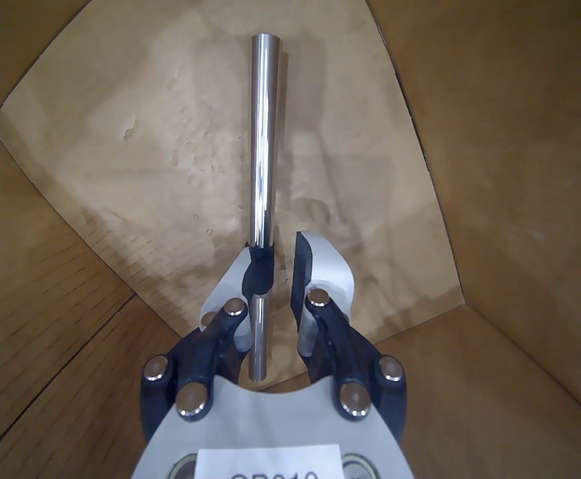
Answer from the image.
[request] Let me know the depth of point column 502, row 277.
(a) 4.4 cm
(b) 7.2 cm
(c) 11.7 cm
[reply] c
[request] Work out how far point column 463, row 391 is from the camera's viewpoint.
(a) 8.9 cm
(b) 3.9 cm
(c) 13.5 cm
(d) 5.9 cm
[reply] c
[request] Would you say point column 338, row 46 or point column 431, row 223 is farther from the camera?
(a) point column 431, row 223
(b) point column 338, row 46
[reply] a
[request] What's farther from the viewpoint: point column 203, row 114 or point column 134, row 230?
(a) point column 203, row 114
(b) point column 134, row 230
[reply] b
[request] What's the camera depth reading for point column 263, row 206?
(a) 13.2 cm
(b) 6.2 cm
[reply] a
